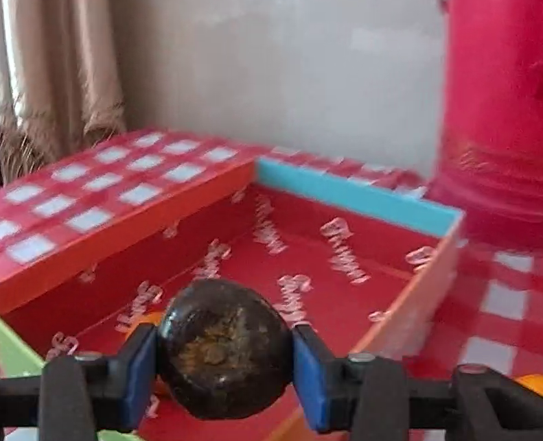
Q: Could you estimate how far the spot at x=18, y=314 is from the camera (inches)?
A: 9.9
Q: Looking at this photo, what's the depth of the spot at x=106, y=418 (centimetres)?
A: 8.5
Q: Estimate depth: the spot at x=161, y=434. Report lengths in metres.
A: 0.230
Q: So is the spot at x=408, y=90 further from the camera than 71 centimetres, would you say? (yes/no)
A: No
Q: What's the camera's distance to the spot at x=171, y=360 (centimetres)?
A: 11.4
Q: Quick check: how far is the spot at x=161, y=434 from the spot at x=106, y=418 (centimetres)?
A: 16.1
